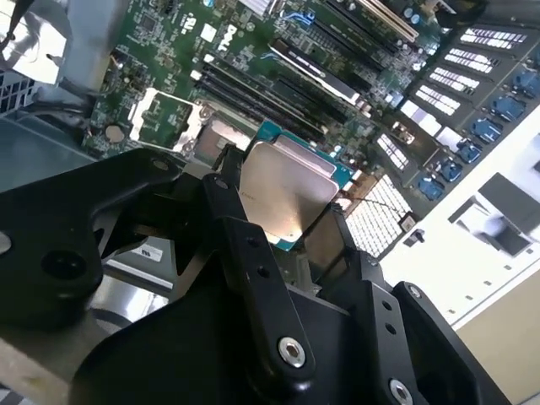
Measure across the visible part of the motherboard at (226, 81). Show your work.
True size ≈ 32.6 cm
Edges: (104, 81), (411, 81)
Size in the image = 411 − 104 = 307 px
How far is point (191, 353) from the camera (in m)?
0.063
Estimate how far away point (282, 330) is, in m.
0.066
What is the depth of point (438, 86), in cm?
32.1
